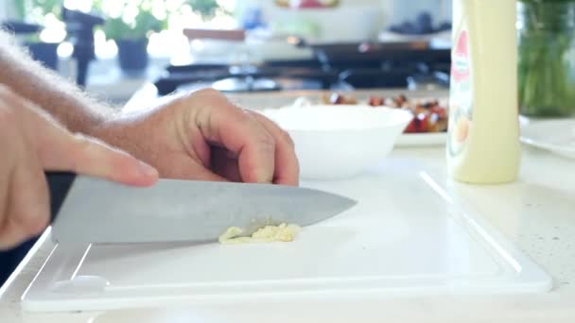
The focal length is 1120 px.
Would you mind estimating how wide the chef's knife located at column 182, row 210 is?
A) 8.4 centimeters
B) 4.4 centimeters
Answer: B
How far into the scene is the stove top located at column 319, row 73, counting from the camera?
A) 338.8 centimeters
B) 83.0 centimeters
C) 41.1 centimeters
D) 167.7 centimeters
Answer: D
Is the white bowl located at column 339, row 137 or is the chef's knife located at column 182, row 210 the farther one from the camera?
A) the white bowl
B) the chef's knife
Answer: A
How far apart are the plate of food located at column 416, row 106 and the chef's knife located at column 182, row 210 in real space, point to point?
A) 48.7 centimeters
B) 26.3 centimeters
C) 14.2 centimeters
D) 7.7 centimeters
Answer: A
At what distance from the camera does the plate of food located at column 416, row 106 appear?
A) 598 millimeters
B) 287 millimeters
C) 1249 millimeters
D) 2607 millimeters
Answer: C
